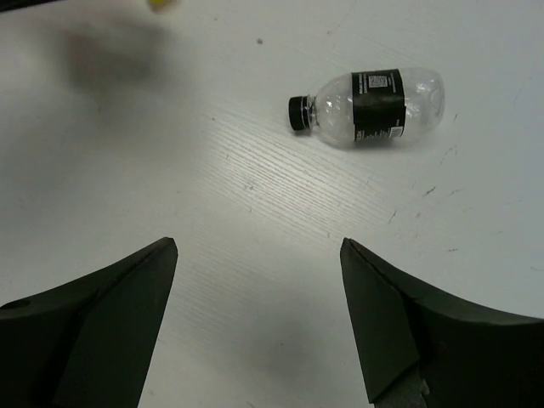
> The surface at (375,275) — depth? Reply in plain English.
About 10.1 centimeters from the camera.
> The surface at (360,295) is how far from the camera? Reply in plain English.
Approximately 11.8 centimeters.
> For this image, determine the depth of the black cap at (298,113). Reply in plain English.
Depth: 31.5 centimeters.
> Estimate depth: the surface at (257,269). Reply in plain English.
About 33.1 centimeters from the camera.
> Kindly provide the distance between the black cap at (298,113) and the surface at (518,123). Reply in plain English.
Roughly 21.9 centimeters in a straight line.
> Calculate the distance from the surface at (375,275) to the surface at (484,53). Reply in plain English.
Best guess: 34.6 centimeters.
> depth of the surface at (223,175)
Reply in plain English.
Estimated at 34.2 centimeters.
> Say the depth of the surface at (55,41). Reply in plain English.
It's roughly 37.0 centimeters from the lens.
